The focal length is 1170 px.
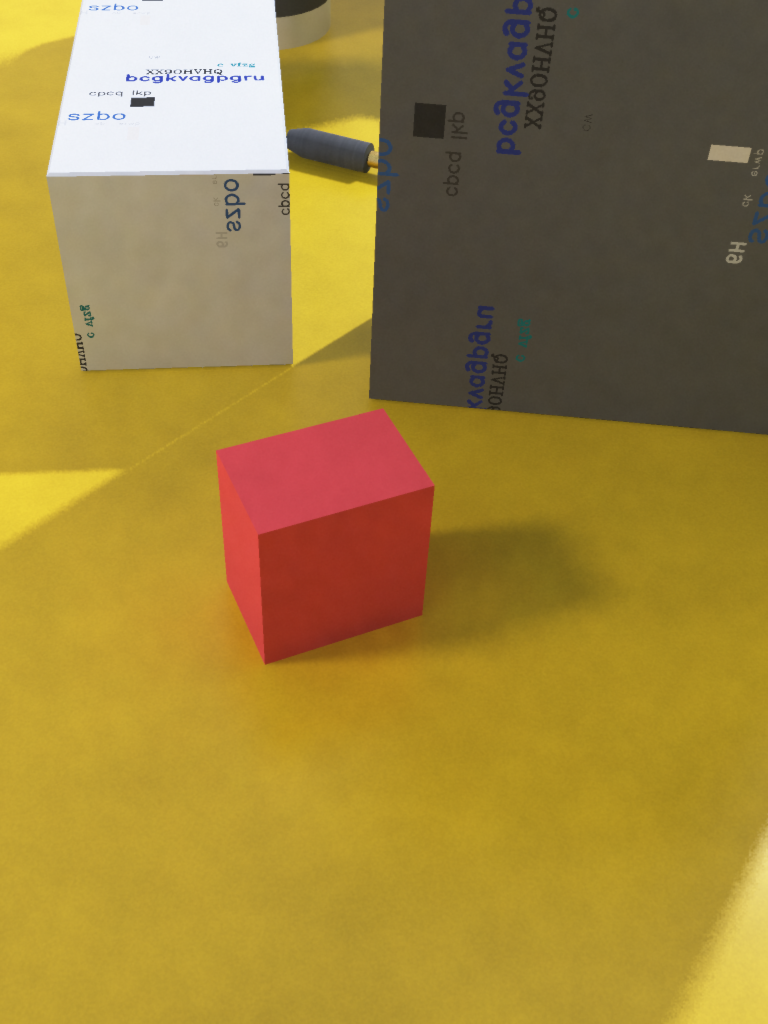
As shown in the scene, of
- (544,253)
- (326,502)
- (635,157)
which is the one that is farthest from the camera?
(544,253)

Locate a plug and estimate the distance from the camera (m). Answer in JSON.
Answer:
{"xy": [332, 149], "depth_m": 0.460}

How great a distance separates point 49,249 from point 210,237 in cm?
10.5

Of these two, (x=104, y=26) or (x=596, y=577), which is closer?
(x=596, y=577)

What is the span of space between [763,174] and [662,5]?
0.173 feet

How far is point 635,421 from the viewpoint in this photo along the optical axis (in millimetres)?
361

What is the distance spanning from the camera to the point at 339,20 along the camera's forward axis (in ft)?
1.870

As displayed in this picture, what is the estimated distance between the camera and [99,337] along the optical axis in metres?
0.361

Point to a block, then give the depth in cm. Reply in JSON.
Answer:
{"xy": [325, 532], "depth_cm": 26.7}

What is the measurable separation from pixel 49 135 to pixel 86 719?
11.51 inches

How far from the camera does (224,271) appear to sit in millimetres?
349

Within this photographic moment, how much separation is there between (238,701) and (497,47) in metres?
0.171

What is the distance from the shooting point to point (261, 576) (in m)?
0.268

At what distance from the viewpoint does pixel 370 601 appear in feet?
0.955

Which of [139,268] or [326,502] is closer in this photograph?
[326,502]

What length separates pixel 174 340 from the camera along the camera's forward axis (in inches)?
14.34

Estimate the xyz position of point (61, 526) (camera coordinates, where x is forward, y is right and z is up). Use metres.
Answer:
(0.322, -0.089, -0.004)

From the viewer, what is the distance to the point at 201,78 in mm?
366

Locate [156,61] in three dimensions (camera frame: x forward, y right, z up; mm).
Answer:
(373, -73, 144)
